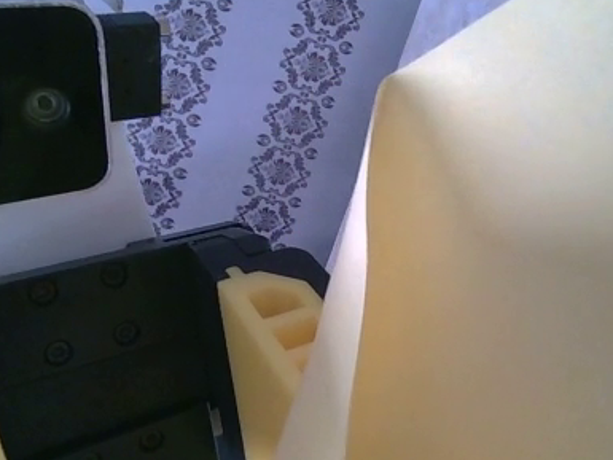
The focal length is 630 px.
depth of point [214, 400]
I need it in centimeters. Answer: around 16.9 cm
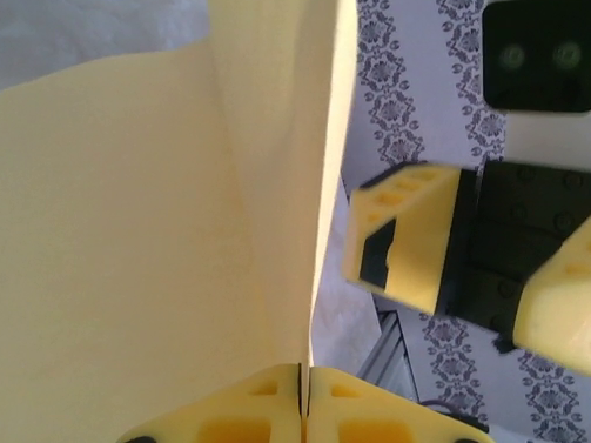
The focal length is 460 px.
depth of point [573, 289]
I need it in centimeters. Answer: around 10.1 cm
